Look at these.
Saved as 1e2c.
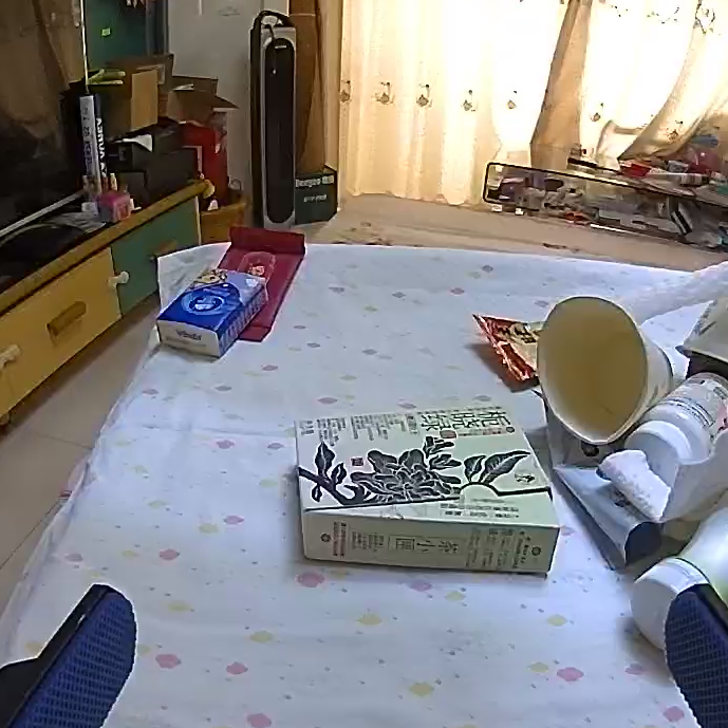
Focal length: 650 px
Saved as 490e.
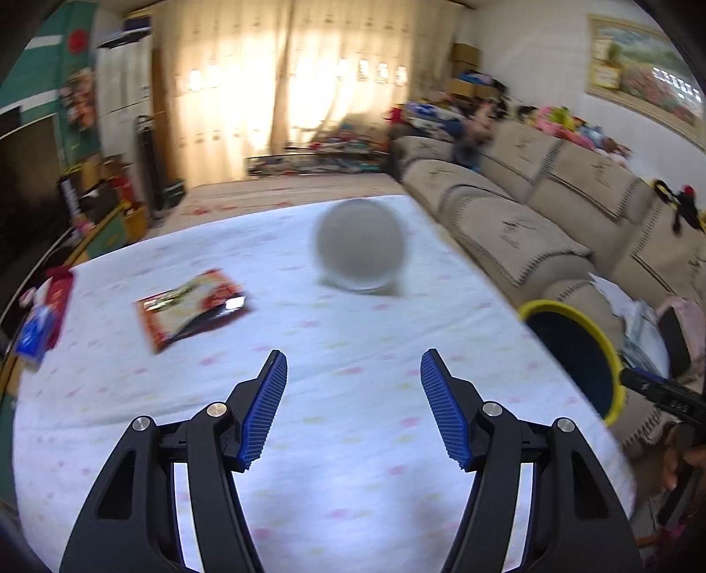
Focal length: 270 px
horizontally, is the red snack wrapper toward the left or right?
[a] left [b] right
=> a
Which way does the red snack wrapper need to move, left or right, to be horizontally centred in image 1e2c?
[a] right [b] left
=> b
